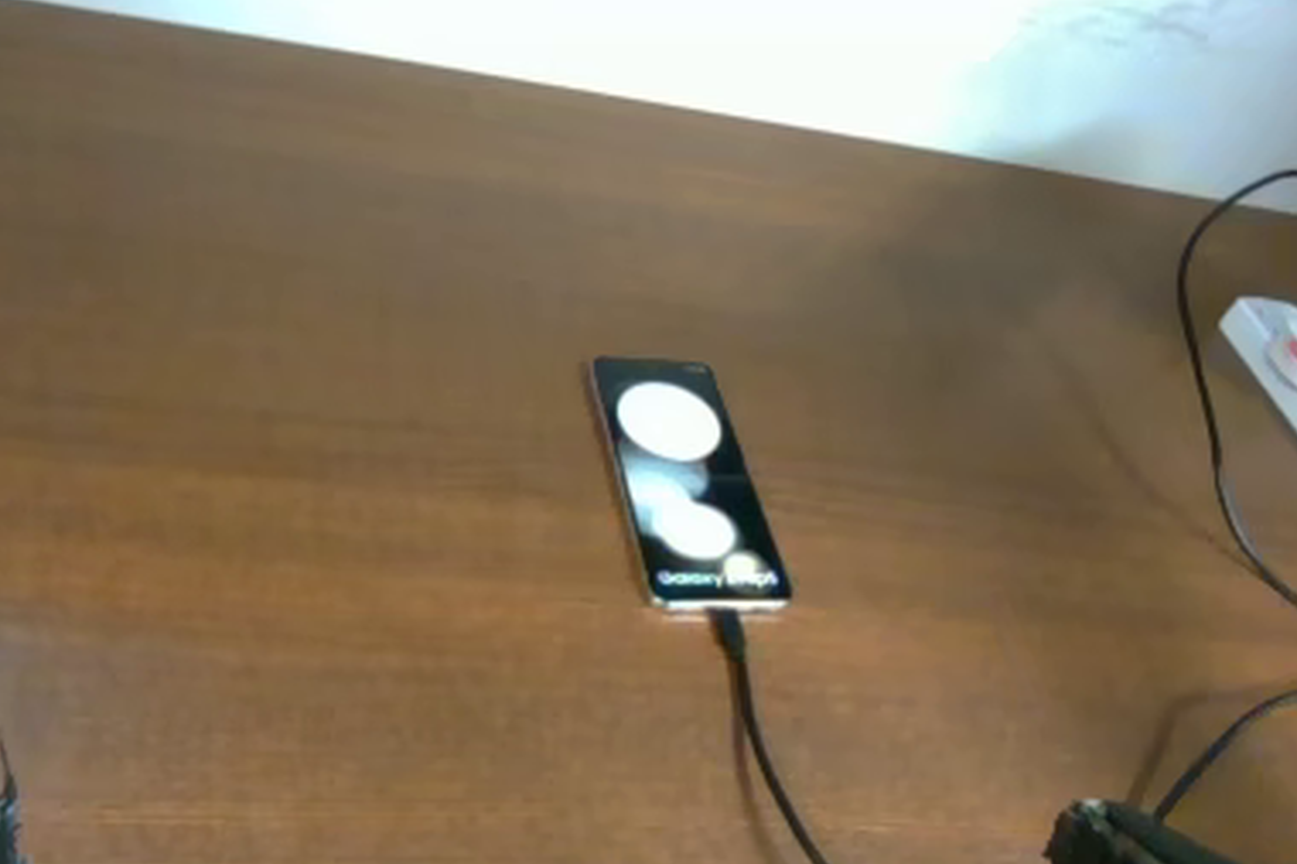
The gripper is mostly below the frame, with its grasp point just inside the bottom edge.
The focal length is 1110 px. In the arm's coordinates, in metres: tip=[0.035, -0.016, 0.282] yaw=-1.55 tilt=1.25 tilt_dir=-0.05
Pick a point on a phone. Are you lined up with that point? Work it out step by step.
Phone: pixel (708, 558)
Going straight down, the gripper lands: below the picture
Offset right in the picture ≈ 0.137 m
Offset up in the picture ≈ 0.296 m
Picture right, in the arm's axes = (cos(yaw), sin(yaw)) = (cos(-1.55), sin(-1.55)) = (0.021, -1.000)
Picture up, in the arm's axes = (-sin(yaw), cos(yaw)) = (1.000, 0.021)
Move = offset right × picture right + offset up × picture up = 0.137 × (0.021, -1.000) + 0.296 × (1.000, 0.021) = (0.299, -0.131) m
New position = tip + move = (0.035, -0.016) + (0.299, -0.131) = (0.334, -0.147) m
Distance to move = √(0.299² + (-0.131)²) = 0.326 m
Lined up (within 0.02 m)? 0.326 ≥ 0.02, so no
